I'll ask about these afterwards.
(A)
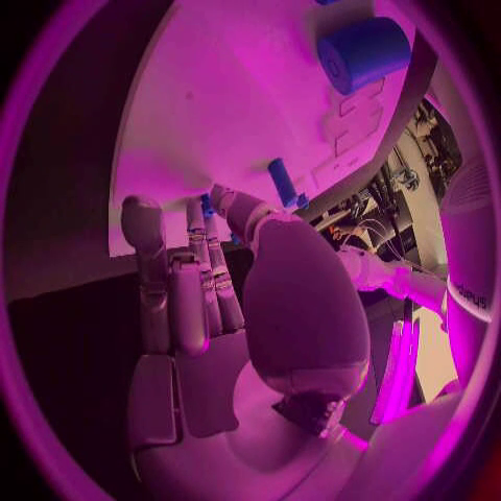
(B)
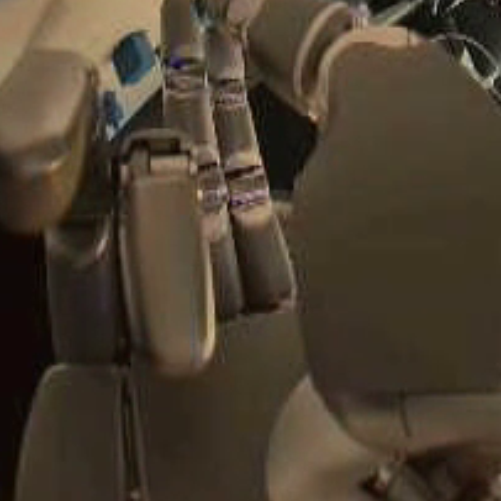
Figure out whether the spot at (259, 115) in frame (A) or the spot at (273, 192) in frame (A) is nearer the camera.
The nearer one is the spot at (259, 115) in frame (A).
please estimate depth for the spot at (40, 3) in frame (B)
10.4 cm from the camera.
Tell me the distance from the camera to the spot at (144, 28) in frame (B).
16.9 cm or so.
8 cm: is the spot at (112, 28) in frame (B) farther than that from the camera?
Yes
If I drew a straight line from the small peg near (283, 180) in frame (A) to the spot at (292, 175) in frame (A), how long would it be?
roughly 7.8 cm
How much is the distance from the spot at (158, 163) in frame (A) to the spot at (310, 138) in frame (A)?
Straight line: 14.9 cm.
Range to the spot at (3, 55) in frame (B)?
Approximately 11.7 cm.
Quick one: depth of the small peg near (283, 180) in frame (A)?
Roughly 12.2 cm.
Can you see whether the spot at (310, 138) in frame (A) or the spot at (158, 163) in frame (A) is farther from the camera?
It's the spot at (310, 138) in frame (A).
